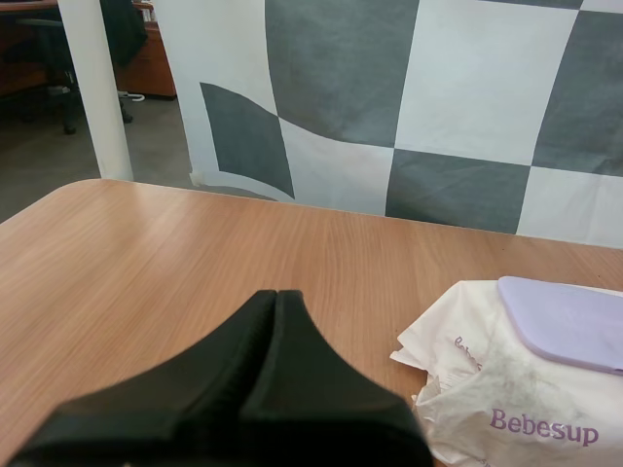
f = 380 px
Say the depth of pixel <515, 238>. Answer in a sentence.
By my estimate, pixel <515, 238> is 43.1 cm from the camera.
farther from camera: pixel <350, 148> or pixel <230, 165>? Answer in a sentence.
Given pixel <350, 148> and pixel <230, 165>, the farther one from the lens is pixel <230, 165>.
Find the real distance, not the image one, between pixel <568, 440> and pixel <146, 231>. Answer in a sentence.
Between pixel <568, 440> and pixel <146, 231>, the distance is 37.0 cm.
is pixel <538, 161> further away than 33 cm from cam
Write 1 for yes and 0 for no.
1
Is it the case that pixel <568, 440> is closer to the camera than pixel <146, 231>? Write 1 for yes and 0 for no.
1
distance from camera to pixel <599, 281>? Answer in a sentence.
From the viewpoint of this photo, pixel <599, 281> is 37.4 cm away.
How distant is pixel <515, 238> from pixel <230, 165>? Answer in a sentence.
Pixel <515, 238> lies at a distance from pixel <230, 165> of about 36.3 cm.
